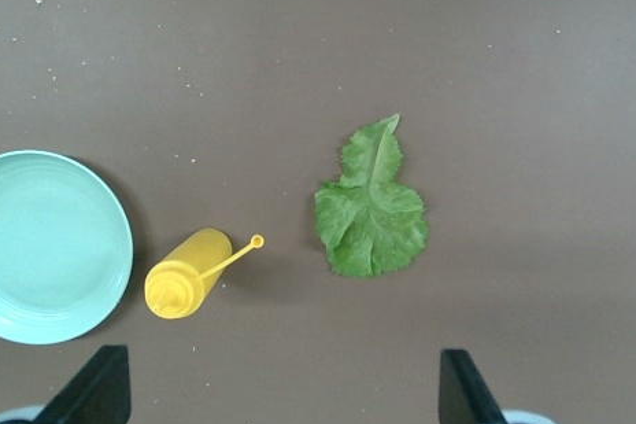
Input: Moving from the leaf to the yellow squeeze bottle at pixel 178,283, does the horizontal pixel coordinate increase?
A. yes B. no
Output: B.
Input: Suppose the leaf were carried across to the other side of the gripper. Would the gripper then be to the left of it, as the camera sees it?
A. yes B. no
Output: B.
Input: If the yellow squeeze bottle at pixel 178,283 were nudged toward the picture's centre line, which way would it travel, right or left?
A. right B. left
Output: A.
